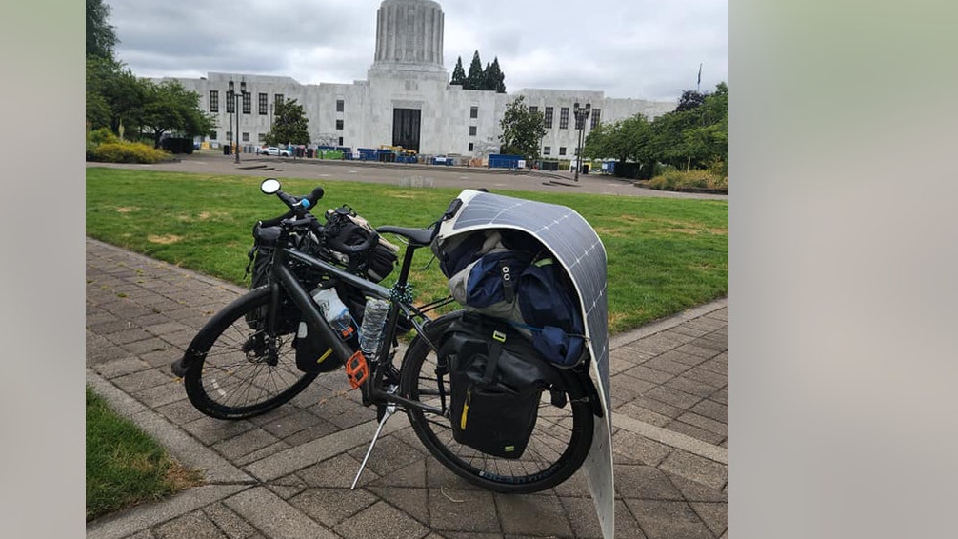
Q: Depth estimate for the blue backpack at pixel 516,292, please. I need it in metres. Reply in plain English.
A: I'd estimate 2.13 m.
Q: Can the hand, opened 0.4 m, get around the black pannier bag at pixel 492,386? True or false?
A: True.
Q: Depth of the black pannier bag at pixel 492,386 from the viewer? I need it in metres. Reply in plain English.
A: It's roughly 2.16 m from the lens.
